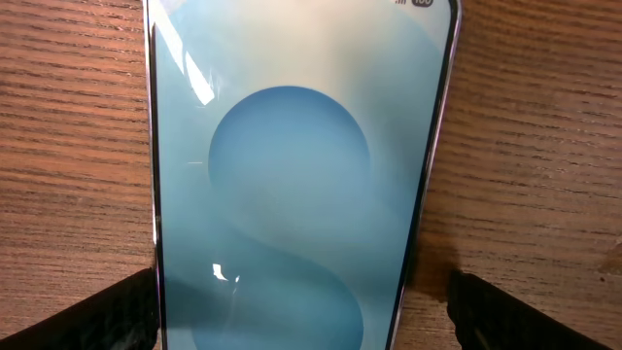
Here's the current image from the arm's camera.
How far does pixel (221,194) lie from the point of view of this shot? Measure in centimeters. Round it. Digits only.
9
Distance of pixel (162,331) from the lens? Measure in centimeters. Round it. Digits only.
10
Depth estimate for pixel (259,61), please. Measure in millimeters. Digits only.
78
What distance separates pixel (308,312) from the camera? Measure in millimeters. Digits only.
97
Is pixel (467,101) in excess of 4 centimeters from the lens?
Yes
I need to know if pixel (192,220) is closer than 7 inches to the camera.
Yes
